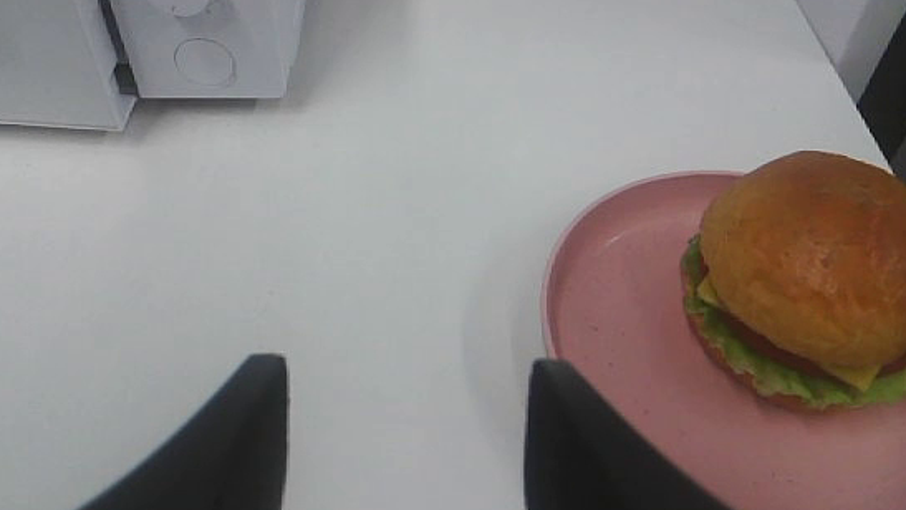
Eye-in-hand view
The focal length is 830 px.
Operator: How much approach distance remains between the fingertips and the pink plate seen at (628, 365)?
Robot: approx. 23.9 centimetres
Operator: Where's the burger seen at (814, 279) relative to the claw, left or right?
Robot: right
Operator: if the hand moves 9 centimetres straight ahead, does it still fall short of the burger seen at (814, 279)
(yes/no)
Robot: yes
